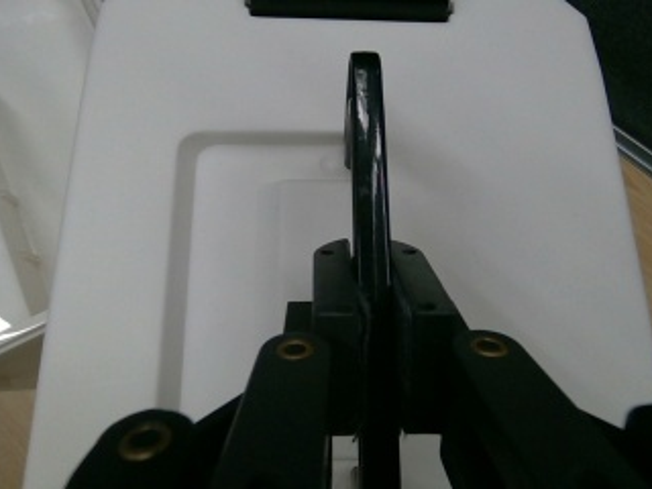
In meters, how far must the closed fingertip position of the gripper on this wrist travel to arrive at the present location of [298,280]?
0.020

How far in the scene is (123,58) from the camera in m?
0.148

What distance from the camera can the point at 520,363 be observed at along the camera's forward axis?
64mm

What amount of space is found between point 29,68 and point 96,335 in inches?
14.52

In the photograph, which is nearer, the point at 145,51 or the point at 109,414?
the point at 109,414

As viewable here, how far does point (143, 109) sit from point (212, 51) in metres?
0.031

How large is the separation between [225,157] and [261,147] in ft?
0.039

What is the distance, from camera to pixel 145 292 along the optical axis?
0.117m

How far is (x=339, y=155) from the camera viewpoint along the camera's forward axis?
13.9cm

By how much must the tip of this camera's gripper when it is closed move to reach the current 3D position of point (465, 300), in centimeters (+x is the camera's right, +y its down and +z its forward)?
(3.0, 0.9, 1.0)

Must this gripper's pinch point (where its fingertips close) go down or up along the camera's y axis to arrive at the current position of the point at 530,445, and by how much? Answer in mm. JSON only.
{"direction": "down", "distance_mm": 16}

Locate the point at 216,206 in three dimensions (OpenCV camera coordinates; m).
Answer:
(-0.032, -0.011, 0.132)

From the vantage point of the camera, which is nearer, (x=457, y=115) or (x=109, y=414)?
(x=109, y=414)

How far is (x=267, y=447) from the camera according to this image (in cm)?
5.0

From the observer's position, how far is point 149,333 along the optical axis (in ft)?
0.369

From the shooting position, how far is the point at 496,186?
13.8cm

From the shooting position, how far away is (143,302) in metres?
0.116

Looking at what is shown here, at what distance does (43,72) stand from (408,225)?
0.383 meters

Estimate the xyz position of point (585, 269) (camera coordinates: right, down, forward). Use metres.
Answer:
(0.076, 0.007, 0.128)

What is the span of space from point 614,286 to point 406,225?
6.2cm

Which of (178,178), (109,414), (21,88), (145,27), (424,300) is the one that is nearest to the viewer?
(424,300)

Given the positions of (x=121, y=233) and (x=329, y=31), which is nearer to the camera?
(x=121, y=233)

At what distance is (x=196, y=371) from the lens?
0.371 feet

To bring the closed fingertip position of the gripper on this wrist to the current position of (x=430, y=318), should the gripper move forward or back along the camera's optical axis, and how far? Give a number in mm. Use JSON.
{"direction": "back", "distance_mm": 41}

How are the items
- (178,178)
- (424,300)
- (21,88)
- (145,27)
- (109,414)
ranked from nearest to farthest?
(424,300) < (109,414) < (178,178) < (145,27) < (21,88)

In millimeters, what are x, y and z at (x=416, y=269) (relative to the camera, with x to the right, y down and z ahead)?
(18, 5, 87)
